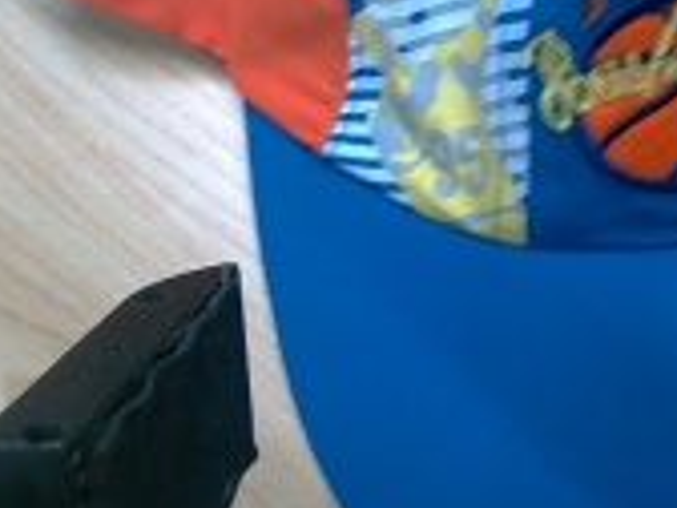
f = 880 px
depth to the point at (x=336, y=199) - 164 mm.
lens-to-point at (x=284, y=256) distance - 168 mm.
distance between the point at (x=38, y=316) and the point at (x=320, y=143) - 70 mm.
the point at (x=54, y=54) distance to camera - 206 mm.
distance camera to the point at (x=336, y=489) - 162 mm.
